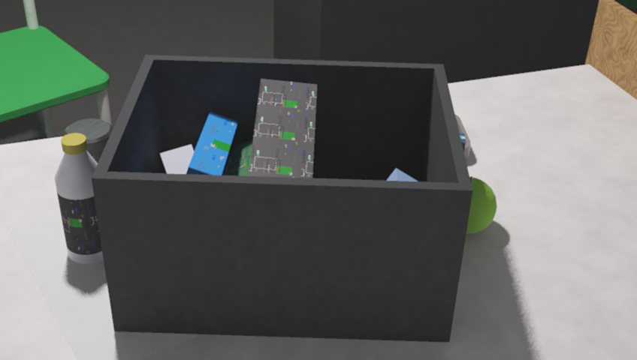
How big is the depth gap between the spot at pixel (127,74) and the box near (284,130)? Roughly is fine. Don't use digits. two thousand seventy-nine millimetres
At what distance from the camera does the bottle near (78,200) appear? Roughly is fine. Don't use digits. one thousand fifty-six millimetres
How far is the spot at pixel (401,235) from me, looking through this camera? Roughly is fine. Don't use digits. nine hundred twenty-one millimetres
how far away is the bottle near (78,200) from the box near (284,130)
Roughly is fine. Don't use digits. two hundred seventy-five millimetres
